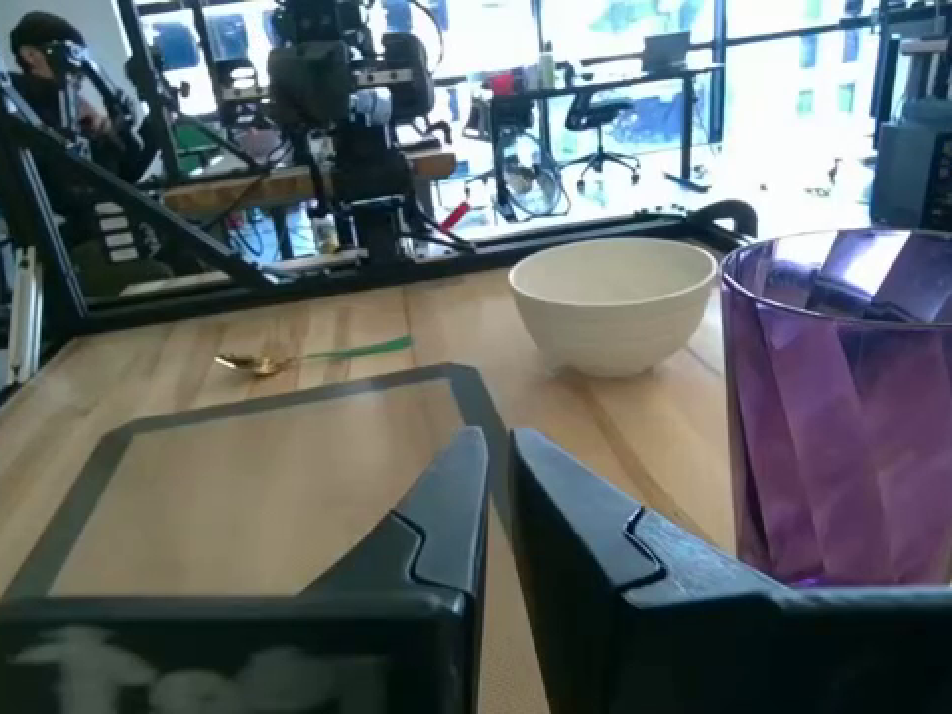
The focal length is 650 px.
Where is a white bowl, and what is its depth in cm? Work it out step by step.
Location: (623, 334)
Opposite edges: (518, 307), (705, 307)
Size in the image = 705 - 518 = 187 px
True size ≈ 12.9 cm
Depth = focal length * true size / size in the image = 650 * 12.9 / 187 = 44.8 cm
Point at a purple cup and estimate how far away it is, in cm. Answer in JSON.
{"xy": [893, 328], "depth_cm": 15.9}
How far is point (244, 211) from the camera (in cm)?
173.9
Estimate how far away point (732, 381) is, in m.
0.207
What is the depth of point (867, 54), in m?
3.845
